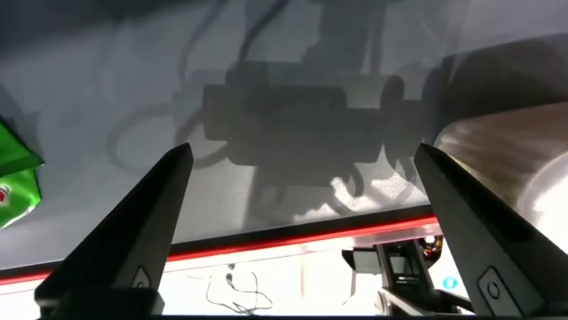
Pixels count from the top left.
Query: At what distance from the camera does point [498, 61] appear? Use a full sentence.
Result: Point [498, 61] has a depth from the camera of 146mm.
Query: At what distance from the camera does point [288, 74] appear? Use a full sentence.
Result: Point [288, 74] has a depth from the camera of 155mm.
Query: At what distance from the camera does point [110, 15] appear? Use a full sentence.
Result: Point [110, 15] has a depth from the camera of 153mm.
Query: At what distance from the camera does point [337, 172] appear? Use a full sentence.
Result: Point [337, 172] has a depth from the camera of 168mm.
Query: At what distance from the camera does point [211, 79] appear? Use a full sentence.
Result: Point [211, 79] has a depth from the camera of 158mm.
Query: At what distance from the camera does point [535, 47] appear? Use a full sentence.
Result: Point [535, 47] has a depth from the camera of 142mm.
